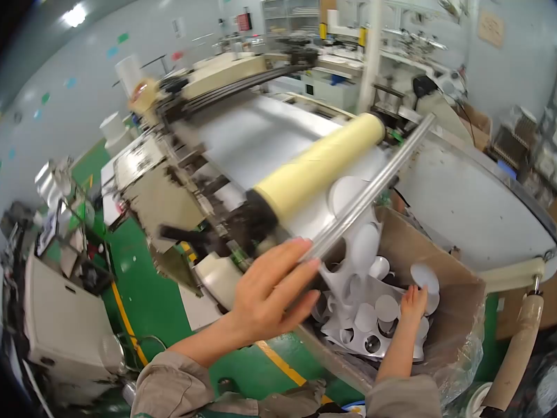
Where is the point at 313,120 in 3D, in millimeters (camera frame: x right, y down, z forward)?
(107, -280, 631)

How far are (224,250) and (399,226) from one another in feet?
2.12

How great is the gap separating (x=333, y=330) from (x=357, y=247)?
362 millimetres

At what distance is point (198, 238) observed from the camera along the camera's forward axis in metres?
0.33

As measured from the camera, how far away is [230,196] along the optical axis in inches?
18.57

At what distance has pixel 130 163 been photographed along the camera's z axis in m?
0.44

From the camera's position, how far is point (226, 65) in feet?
2.24

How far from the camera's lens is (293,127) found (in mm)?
623

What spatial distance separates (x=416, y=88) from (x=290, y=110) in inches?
31.06

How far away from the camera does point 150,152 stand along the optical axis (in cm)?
45.6

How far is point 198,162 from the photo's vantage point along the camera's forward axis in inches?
25.50

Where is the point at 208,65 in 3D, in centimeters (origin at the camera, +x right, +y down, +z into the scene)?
(-30.3, -58.8, 71.1)

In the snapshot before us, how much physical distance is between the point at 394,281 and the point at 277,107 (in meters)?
0.90

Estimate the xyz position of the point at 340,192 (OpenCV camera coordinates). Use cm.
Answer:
(13.0, -3.5, 44.1)

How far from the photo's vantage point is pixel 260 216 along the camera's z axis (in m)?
0.36

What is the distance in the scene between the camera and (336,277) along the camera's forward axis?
0.45m

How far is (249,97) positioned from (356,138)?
569mm
